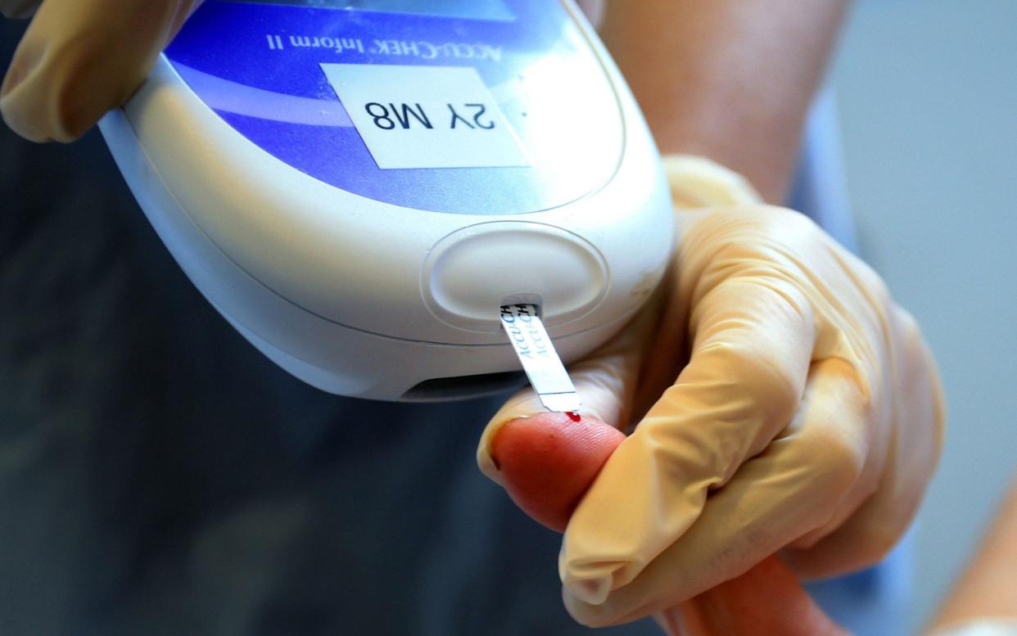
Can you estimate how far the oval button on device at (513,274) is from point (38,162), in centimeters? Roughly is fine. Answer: 10 centimeters
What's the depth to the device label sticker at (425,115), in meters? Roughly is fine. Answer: 0.27 meters
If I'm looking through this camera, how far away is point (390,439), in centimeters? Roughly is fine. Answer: 29 centimeters
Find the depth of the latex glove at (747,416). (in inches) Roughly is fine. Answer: 10 inches
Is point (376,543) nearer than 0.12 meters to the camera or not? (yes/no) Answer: No
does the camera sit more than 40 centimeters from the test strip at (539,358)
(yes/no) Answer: No
